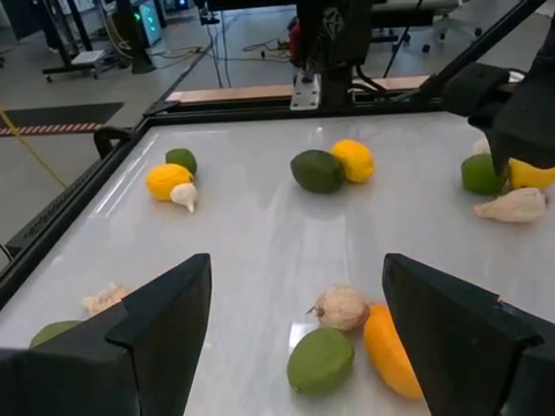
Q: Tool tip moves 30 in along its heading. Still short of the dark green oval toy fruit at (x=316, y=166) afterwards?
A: nope
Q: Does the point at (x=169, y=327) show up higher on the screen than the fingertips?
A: Nope.
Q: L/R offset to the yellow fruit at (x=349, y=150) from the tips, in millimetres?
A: For the yellow fruit at (x=349, y=150): 100 mm to the right.
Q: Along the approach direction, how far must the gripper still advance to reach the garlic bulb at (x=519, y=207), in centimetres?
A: Looks like 28.0 cm.
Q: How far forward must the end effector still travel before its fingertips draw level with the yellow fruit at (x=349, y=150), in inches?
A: The yellow fruit at (x=349, y=150) is 15.5 in ahead.
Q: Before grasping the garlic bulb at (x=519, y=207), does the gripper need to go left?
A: nope
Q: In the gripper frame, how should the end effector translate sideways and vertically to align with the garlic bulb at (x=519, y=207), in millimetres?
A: The alignment correction needed for the garlic bulb at (x=519, y=207) in gripper coordinates is 262 mm to the right and 76 mm down.
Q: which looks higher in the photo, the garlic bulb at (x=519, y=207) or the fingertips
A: The garlic bulb at (x=519, y=207) is higher in the photo.
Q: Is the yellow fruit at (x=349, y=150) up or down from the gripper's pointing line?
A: To aim directly at the yellow fruit at (x=349, y=150), the end effector must shift, in its own frame, down.
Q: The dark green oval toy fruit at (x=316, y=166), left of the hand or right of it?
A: It's right for the dark green oval toy fruit at (x=316, y=166).
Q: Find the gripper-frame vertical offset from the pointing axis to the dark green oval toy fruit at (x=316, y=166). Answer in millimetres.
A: In the end effector's frame, the vertical correction needed to align with the dark green oval toy fruit at (x=316, y=166) is 54 mm down.
